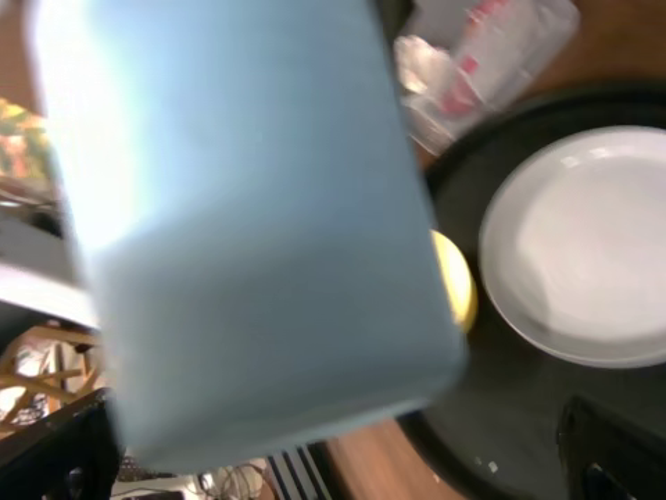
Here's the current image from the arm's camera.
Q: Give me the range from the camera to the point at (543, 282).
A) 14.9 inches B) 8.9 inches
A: A
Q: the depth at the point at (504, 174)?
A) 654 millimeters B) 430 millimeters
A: B
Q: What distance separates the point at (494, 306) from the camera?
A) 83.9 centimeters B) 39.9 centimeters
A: B
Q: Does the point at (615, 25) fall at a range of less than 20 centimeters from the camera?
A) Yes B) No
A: B
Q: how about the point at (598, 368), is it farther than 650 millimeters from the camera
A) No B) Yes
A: A
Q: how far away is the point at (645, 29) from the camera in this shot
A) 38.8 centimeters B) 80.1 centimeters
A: A
